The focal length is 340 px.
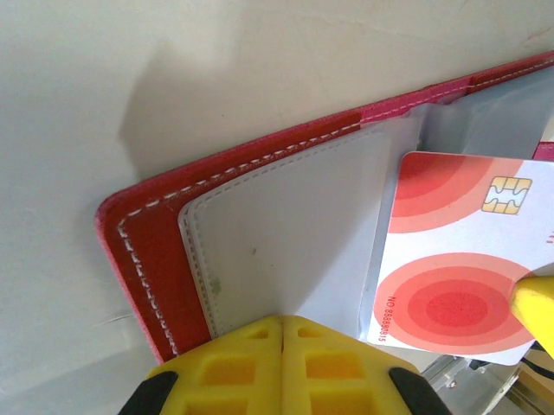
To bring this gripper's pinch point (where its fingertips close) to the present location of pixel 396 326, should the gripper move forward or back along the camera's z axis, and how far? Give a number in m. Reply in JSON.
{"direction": "forward", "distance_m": 0.026}

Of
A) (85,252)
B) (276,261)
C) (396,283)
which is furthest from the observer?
(396,283)

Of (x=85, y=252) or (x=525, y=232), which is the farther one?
(x=525, y=232)

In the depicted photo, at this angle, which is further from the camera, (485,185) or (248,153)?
(485,185)

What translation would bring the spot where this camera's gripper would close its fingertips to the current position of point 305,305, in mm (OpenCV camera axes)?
(6, -7, 2)

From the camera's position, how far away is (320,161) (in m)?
0.074

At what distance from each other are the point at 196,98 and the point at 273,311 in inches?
2.24

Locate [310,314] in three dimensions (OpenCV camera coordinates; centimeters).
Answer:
(1.0, 3.1, 10.0)

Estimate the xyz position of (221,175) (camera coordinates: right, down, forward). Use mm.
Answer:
(-10, -6, 62)

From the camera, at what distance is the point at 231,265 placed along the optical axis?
0.072 m

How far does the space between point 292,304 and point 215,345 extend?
25 millimetres

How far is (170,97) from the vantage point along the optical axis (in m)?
0.054

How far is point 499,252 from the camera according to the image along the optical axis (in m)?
0.098

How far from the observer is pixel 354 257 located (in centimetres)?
10.0

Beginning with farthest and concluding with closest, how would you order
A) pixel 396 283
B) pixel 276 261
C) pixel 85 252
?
1. pixel 396 283
2. pixel 276 261
3. pixel 85 252

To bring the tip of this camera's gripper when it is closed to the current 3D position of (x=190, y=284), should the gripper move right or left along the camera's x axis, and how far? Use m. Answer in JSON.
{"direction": "left", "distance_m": 0.019}

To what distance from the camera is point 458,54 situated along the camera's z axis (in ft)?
0.296

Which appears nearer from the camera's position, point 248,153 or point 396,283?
point 248,153

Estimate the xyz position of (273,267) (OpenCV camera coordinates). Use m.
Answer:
(-0.001, 0.014, 0.080)

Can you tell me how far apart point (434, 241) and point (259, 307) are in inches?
2.17

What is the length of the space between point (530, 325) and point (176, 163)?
0.373ft

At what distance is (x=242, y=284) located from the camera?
0.076m

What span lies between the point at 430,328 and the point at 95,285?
10.8cm

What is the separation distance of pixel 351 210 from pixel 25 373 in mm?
77

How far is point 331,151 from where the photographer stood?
7.5cm

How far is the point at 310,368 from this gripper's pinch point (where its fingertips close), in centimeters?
2.4

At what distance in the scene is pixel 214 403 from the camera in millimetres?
58
